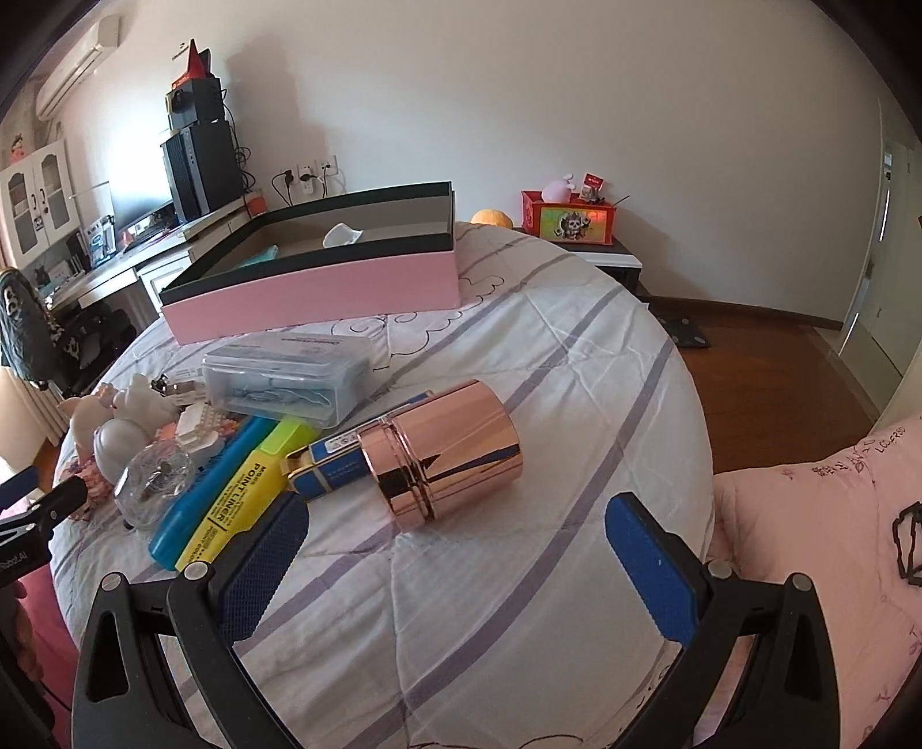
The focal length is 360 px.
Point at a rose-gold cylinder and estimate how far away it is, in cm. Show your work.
Position in the image: (450, 456)
Endpoints: (377, 483), (508, 415)
Size in the image = √((508 - 377)² + (483 - 415)²) = 148 px
True size ≈ 5.3 cm
Distance from the camera = focal length × true size / size in the image = 360 × 5.3 / 148 = 12.9 cm
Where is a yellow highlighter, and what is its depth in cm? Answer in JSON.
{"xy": [242, 496], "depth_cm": 13.8}
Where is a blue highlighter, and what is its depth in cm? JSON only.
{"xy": [202, 502], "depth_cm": 13.5}
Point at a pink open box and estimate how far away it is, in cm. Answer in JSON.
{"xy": [312, 288], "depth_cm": 24.9}
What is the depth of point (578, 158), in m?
1.137
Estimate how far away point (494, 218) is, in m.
1.090
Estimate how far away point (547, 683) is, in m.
0.087
